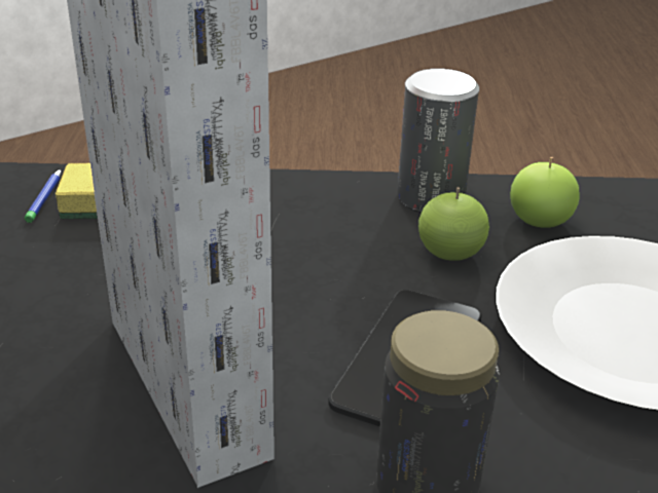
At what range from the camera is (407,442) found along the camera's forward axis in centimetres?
48.7

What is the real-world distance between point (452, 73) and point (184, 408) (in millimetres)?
426

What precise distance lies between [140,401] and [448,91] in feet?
1.22

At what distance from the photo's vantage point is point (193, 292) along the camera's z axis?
462 millimetres

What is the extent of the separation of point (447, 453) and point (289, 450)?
126 mm

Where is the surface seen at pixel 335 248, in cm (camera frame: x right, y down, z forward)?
(0.6, 0.1, 77.0)

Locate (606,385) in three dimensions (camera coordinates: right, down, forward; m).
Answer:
(0.194, 0.097, 0.606)

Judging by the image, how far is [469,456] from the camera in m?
0.49

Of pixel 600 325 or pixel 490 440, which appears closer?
pixel 490 440

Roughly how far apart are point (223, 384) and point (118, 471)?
10.4 centimetres

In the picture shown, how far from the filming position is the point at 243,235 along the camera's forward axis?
0.46 meters

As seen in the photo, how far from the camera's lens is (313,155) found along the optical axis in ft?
9.58

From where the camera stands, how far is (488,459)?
1.855 ft

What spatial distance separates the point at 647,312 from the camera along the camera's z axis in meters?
0.69

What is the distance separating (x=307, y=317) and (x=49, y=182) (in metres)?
0.32

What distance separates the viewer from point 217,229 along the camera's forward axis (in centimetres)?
44.9

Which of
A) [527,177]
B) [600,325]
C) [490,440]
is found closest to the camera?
[490,440]

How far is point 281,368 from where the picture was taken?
0.64 m

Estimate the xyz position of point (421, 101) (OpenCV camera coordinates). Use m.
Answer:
(0.081, -0.127, 0.763)

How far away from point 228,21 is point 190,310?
157mm

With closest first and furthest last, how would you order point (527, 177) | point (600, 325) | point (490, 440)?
point (490, 440)
point (600, 325)
point (527, 177)
